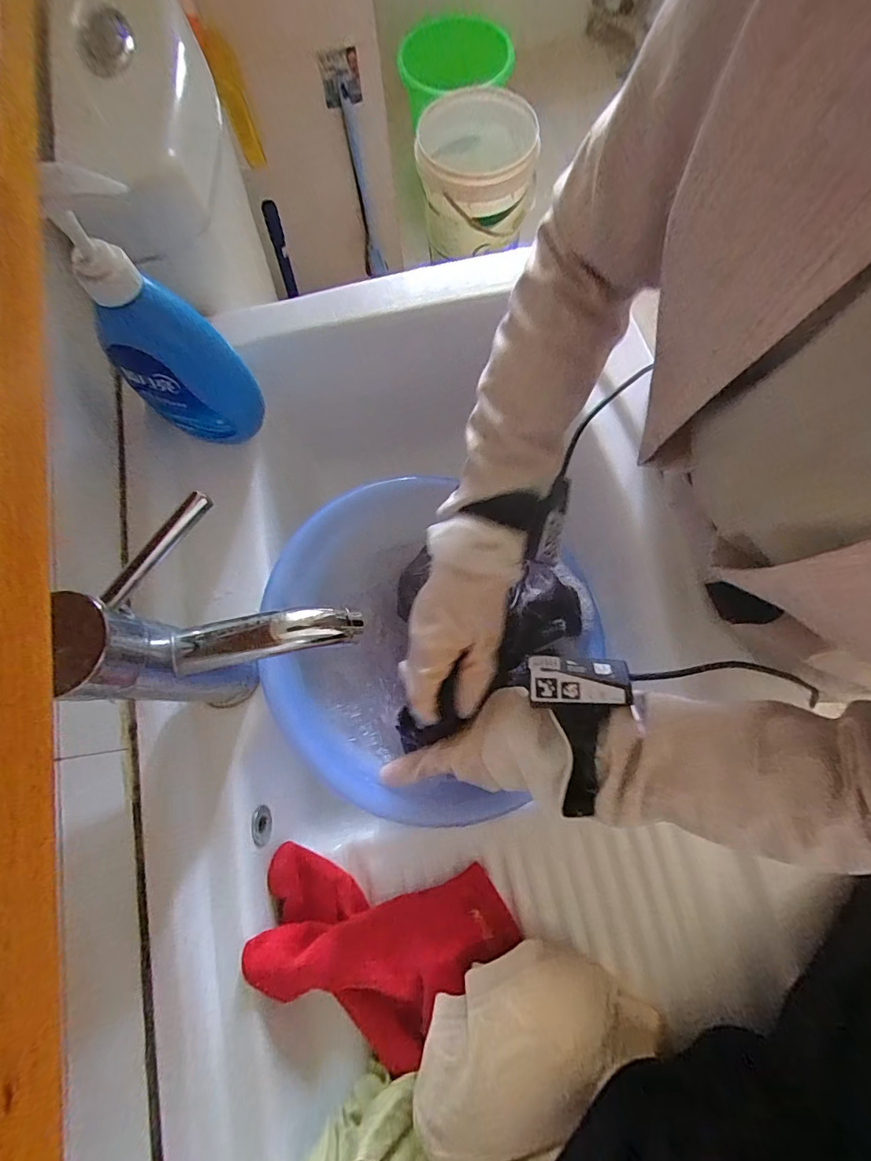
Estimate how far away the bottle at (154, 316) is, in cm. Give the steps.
Edges: (42, 165), (232, 444)
True size: about 25.6 cm
Size in the image = sqrt((232 - 42)^2 + (444 - 165)^2) = 338 px
Focal length: about 460 px
Distance = focal length * true size / size in the image = 460 * 25.6 / 338 = 34.8 cm
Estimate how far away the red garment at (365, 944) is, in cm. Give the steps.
Edges: (268, 868), (464, 992)
True size: about 18.6 cm
Size in the image = sqrt((464 - 268)^2 + (992 - 868)^2) = 232 px
Distance = focal length * true size / size in the image = 460 * 18.6 / 232 = 36.9 cm
